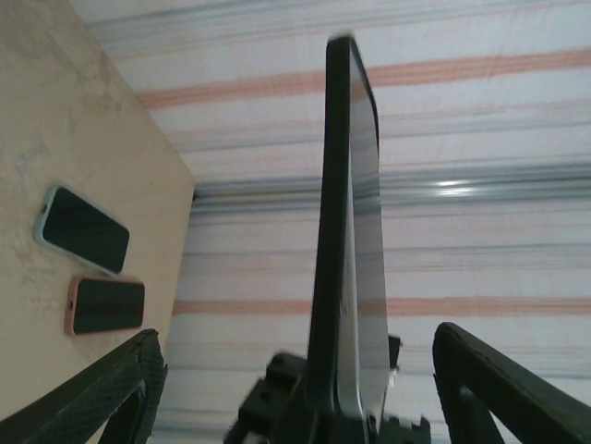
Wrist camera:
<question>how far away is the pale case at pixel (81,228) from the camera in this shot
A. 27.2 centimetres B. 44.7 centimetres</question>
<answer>B</answer>
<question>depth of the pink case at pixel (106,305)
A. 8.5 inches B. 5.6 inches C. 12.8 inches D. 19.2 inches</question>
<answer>D</answer>
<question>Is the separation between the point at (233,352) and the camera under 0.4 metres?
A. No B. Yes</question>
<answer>A</answer>
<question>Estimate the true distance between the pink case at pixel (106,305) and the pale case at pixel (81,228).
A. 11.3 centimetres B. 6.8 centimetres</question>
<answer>A</answer>
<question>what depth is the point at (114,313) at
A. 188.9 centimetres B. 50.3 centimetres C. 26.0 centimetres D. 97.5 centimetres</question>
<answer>B</answer>
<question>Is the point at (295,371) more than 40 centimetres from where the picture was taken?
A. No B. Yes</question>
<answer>A</answer>
